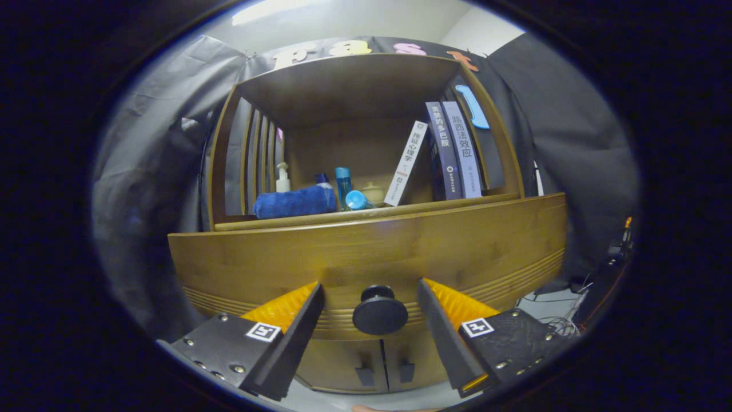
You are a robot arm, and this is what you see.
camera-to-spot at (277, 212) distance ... 33.4 centimeters.
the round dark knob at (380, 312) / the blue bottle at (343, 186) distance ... 45.1 centimeters.
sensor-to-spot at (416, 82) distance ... 38.3 centimeters.
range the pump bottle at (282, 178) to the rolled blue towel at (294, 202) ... 22.2 centimeters.
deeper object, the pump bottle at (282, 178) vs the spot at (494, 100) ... The spot at (494, 100).
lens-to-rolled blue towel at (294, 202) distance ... 34.9 centimeters.
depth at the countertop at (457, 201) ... 24.7 centimeters.
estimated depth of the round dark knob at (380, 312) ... 11.5 centimeters.
